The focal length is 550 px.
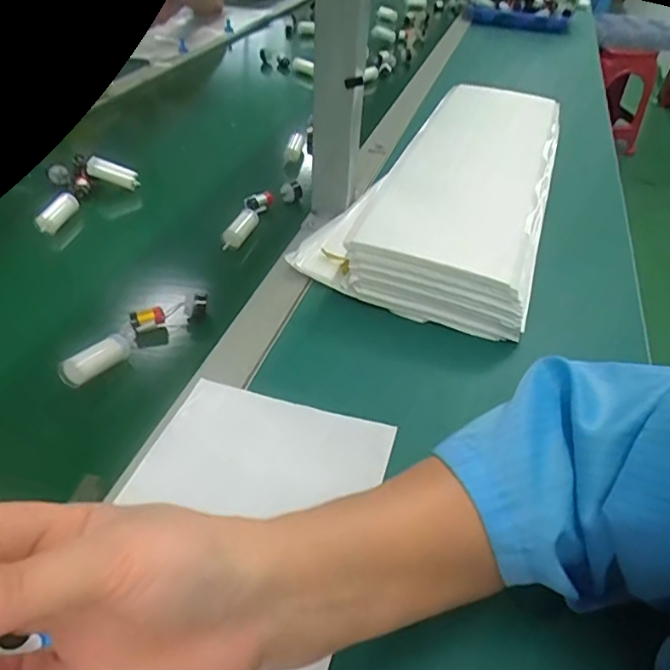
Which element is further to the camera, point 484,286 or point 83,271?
point 83,271

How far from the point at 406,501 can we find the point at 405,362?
0.708 feet

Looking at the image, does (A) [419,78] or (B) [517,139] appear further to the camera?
(A) [419,78]

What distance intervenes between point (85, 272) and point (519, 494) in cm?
48.7

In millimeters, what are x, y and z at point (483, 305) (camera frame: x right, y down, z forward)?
(121, -24, 447)

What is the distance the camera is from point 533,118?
0.69m

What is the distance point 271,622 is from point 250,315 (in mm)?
307

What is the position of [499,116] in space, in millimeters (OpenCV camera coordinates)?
(231, -306, 768)

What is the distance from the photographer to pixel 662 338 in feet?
2.14

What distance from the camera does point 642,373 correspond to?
11.87 inches

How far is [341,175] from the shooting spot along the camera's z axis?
55.1 centimetres

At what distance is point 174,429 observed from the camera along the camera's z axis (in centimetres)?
37.1

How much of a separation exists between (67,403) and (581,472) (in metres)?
0.45

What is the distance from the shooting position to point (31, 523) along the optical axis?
0.20m

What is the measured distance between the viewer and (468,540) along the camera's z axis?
23.9 centimetres

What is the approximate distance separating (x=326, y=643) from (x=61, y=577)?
0.10m

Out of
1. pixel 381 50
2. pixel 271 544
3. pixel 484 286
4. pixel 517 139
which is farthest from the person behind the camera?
pixel 381 50

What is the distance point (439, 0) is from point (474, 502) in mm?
1386

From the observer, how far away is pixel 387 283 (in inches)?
18.26

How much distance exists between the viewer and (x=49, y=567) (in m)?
0.17

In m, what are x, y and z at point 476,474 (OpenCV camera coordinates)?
(0.066, 0.064, 0.253)

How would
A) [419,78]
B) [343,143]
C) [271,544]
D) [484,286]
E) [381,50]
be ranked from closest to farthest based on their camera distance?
[271,544] < [484,286] < [343,143] < [419,78] < [381,50]

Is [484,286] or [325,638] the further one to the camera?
[484,286]
